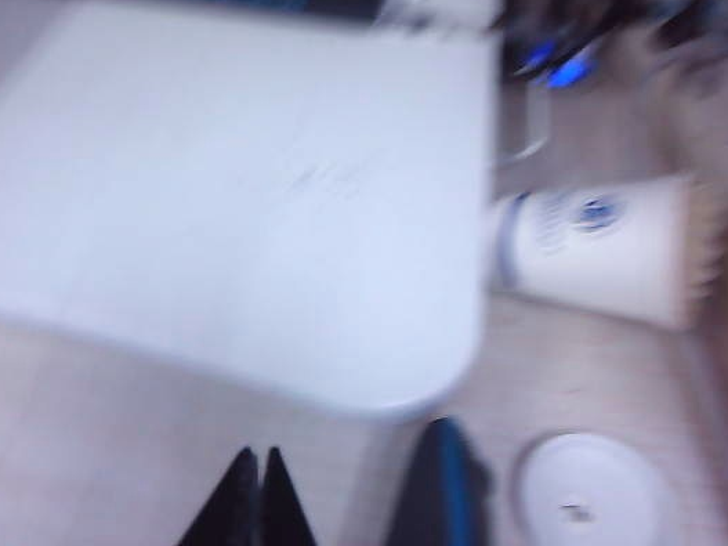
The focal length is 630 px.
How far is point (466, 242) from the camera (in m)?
0.324
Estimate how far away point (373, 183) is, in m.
0.352
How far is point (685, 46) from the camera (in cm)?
43.7
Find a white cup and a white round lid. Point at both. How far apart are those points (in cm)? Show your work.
White cup: at (598, 248), depth ≈ 30.4 cm
White round lid: at (583, 491), depth ≈ 29.6 cm
Difference in the image plane ≈ 11.4 cm
Depth difference = 30.4 − 29.6 = 0.8 cm
Total distance = √(difference in the image plane² + depth difference²) = √(11.4² + 0.8²) = 11.4 cm
